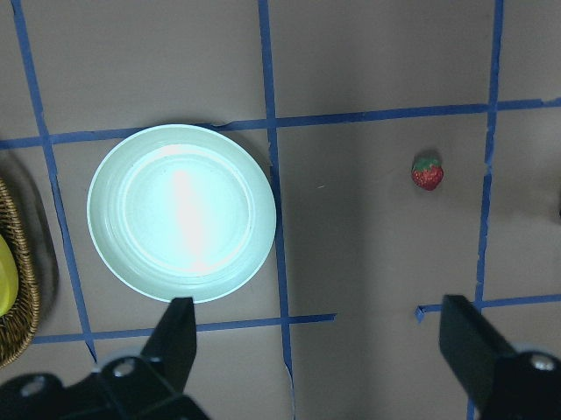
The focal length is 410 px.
How big is the sideways gap from the hand to the strawberry, and which way (inches)? 5.0 inches to the right.
Is the plate near (181, 214) to your left, gripper-wise? (Y/N) Y.
i need the depth for the plate near (181, 214)
Report lengths in inches. Approximately 17.7 inches.
Determine if the end effector, advanced 17 inches along its pointing direction, would still be short of the strawberry. (Y/N) N.
wrist camera: gripper needs up or down to point at the strawberry? Up.
